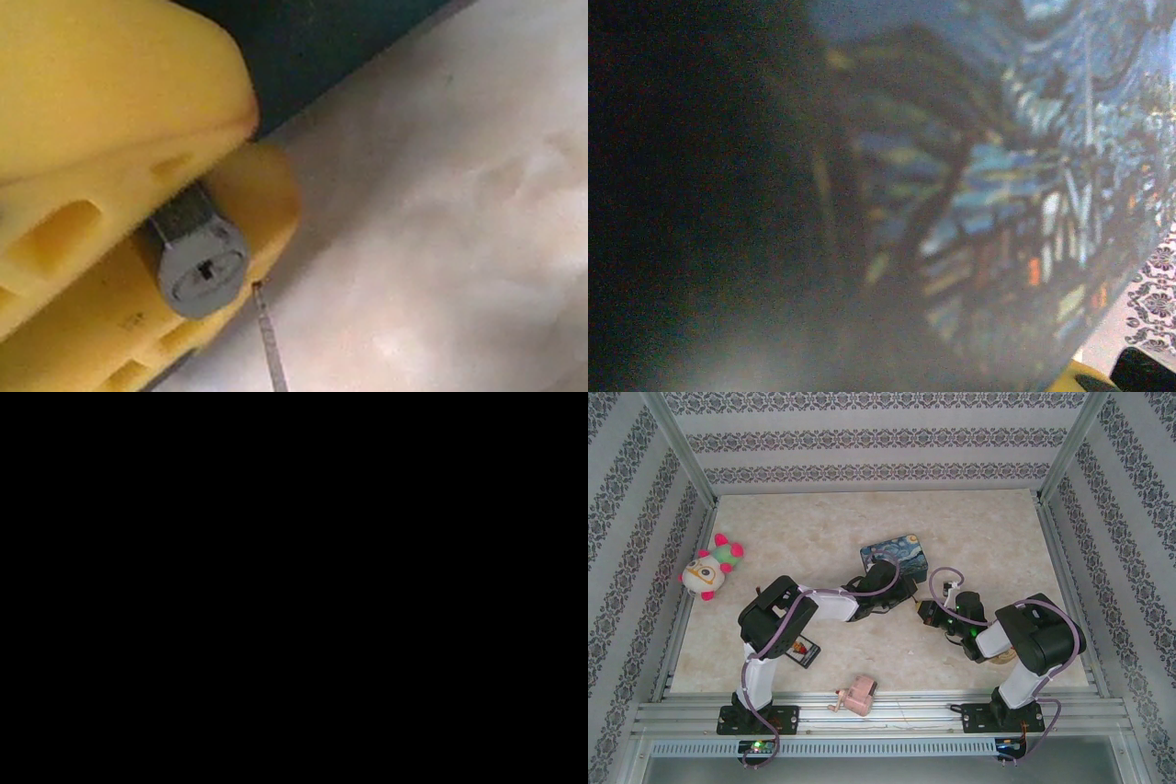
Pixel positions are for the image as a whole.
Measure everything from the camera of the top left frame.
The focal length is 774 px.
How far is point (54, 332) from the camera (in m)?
0.11
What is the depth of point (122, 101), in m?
0.08
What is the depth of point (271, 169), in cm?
12.3
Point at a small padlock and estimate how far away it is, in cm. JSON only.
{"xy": [199, 261], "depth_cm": 10.5}
